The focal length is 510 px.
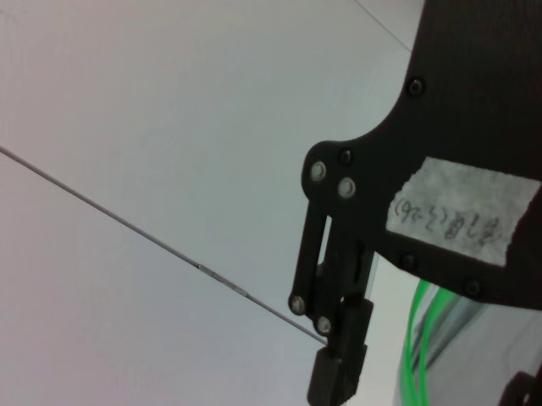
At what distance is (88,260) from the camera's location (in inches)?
14.13

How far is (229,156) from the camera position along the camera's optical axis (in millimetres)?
441

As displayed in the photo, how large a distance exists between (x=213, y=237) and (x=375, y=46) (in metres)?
0.325

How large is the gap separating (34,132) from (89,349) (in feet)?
0.505

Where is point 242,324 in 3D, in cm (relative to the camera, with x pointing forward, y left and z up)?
(40.7, 1.8, -9.4)

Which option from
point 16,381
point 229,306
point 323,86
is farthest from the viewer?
point 323,86

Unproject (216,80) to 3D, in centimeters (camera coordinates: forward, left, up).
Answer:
(45.6, 4.3, 11.0)

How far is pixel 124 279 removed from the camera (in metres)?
0.368

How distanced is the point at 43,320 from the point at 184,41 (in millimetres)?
255

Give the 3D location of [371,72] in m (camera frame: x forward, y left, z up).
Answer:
(0.579, -0.118, 0.149)

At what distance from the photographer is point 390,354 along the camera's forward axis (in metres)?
0.426

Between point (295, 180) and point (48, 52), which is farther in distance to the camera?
point (295, 180)

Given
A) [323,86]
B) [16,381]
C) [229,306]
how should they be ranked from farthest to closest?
1. [323,86]
2. [229,306]
3. [16,381]

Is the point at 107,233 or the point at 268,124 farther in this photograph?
the point at 268,124

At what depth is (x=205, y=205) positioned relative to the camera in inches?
16.39

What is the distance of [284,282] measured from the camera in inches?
17.23

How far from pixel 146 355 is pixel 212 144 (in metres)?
0.177

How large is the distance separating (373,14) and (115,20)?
1.068 ft

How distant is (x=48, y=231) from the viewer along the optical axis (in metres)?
0.351

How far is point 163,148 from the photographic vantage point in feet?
1.344

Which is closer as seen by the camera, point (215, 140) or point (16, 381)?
point (16, 381)

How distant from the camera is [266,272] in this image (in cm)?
43.0

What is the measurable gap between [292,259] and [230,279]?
6.4cm
